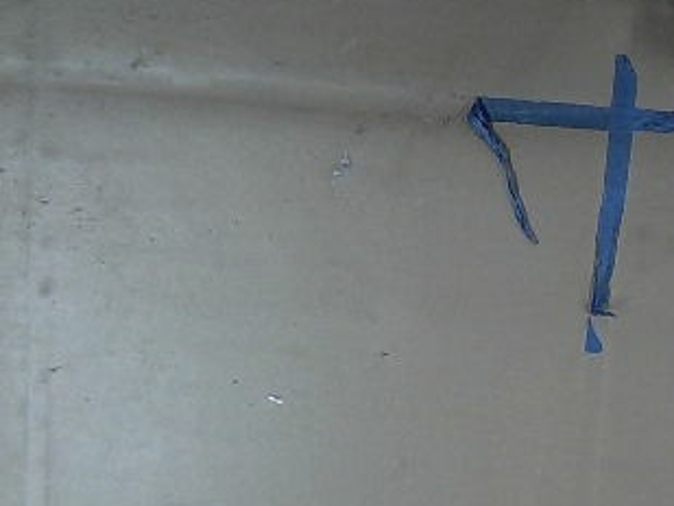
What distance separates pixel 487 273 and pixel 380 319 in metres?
0.05

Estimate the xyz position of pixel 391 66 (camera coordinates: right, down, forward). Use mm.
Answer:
(24, -79, 437)

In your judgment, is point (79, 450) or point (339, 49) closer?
point (339, 49)

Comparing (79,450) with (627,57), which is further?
(79,450)

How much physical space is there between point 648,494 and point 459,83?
0.20 metres

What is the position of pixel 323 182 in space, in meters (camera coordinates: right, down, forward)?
(-0.005, -0.031, 0.446)

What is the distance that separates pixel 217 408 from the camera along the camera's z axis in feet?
1.52

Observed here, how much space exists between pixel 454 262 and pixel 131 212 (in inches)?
5.61

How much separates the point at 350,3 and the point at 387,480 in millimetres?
210

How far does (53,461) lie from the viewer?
474 mm

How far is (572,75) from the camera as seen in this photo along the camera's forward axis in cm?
42.8

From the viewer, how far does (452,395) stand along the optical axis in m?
0.45

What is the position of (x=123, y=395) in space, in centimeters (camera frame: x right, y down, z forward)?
(-9.5, 6.5, 46.7)

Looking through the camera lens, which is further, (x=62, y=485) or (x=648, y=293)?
(x=62, y=485)

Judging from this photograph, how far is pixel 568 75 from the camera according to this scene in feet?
1.41

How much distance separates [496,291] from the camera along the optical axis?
1.446 ft

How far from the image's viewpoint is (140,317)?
46.3 cm

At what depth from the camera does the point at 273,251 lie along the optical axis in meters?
0.45

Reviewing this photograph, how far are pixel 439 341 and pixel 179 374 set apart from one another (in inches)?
4.61

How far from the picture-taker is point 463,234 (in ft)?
1.45

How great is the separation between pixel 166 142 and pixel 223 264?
0.06 m
